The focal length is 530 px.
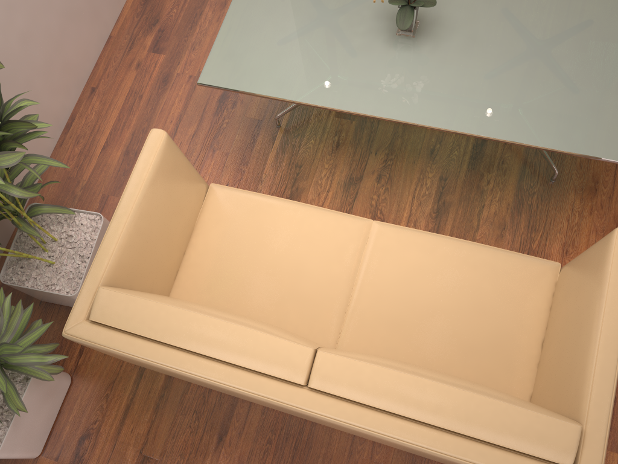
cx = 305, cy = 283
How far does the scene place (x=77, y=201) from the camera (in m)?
2.96

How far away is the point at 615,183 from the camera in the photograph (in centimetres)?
258

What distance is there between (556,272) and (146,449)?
6.40 feet

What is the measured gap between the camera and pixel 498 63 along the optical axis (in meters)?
2.22

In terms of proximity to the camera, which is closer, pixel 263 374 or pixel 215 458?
pixel 263 374

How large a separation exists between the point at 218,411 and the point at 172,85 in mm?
1904

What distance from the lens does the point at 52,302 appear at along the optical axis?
9.02 ft

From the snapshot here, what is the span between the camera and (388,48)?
232cm

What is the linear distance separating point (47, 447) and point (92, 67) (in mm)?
2206

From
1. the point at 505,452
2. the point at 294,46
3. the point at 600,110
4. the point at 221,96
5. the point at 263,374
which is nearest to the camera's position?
the point at 505,452

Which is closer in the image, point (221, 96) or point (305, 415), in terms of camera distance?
point (305, 415)

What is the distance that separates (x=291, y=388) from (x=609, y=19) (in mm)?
2010

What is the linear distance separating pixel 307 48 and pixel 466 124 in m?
0.79

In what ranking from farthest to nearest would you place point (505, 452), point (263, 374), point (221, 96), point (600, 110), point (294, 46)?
point (221, 96)
point (294, 46)
point (600, 110)
point (263, 374)
point (505, 452)

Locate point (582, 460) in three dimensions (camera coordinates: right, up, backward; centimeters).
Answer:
(79, -50, -152)

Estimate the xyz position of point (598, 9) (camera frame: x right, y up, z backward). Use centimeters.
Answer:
(124, 115, -224)

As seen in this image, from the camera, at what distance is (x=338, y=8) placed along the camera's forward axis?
2.42 m

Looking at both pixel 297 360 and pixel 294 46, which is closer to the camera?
pixel 297 360

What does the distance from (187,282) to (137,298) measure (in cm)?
48

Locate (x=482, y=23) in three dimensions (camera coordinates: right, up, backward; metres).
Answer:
(0.76, 1.12, -2.29)

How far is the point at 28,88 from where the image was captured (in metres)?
2.81

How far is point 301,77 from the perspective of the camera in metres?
2.34

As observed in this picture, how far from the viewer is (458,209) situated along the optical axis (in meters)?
2.65
